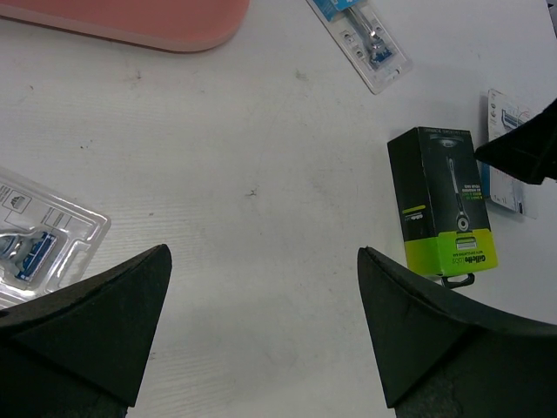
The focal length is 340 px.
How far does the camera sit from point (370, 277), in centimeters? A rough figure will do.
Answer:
Roughly 13 centimeters.
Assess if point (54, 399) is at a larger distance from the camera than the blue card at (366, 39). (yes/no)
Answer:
No.
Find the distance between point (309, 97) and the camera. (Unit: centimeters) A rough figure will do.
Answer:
Roughly 43 centimeters.
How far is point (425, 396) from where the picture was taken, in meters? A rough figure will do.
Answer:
Roughly 0.08 meters.
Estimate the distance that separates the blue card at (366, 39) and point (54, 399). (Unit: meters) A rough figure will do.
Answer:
Roughly 0.53 meters.
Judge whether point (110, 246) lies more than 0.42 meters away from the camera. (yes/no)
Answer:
No.
